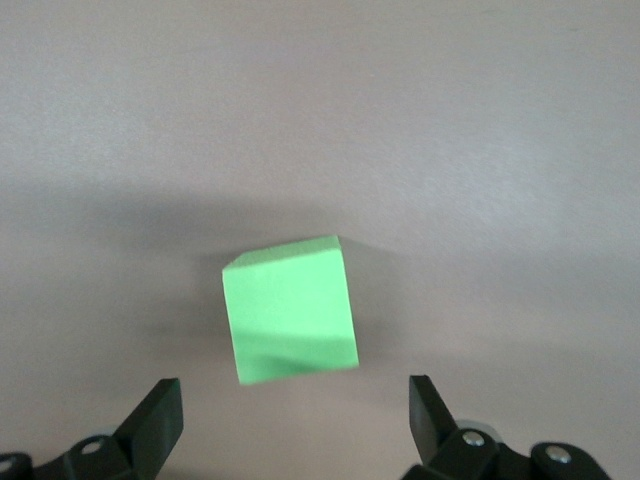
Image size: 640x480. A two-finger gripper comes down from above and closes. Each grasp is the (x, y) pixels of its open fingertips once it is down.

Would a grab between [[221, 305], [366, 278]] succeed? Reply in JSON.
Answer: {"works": true}

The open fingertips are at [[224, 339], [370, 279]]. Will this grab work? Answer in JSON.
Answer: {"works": true}

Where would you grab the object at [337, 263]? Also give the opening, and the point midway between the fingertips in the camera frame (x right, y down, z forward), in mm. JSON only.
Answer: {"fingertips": [[222, 313], [368, 288]], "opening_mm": 83, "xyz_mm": [-16, 34, 217]}

